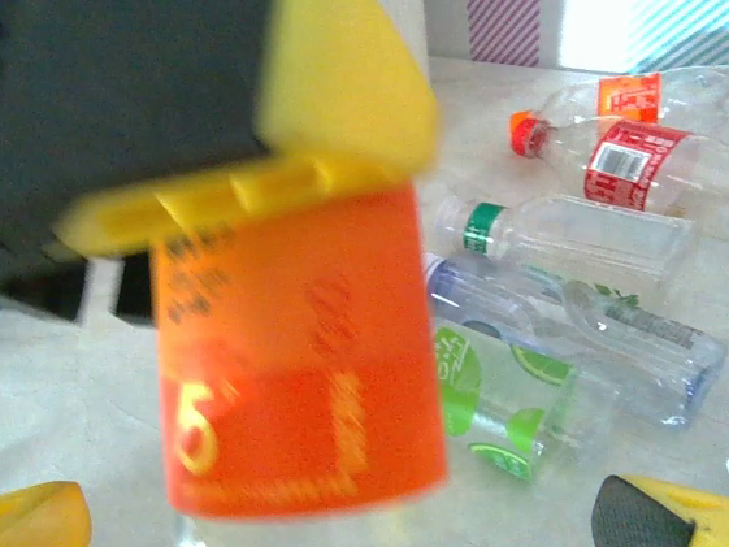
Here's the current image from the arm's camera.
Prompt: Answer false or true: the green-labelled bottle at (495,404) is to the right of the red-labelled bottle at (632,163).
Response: false

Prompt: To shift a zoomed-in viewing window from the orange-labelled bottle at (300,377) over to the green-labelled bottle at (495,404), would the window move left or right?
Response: right

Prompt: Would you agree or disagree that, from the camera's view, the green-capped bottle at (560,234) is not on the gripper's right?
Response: disagree

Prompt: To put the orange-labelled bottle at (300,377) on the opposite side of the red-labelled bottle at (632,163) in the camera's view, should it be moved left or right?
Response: right

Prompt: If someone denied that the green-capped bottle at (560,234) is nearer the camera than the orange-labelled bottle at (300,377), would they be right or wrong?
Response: right

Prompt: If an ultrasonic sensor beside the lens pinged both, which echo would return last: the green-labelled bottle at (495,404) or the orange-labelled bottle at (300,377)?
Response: the green-labelled bottle

